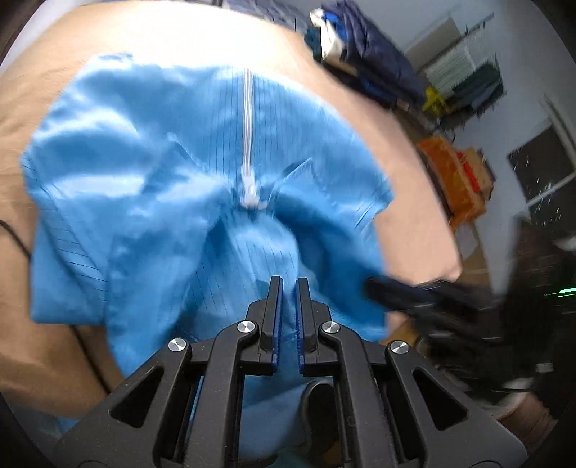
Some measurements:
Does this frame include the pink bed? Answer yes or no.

No

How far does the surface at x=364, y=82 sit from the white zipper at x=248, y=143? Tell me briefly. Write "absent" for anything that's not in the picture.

0.42 m or so.

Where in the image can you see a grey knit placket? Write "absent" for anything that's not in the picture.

absent

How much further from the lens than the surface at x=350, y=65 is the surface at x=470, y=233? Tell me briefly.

About 1.72 m.

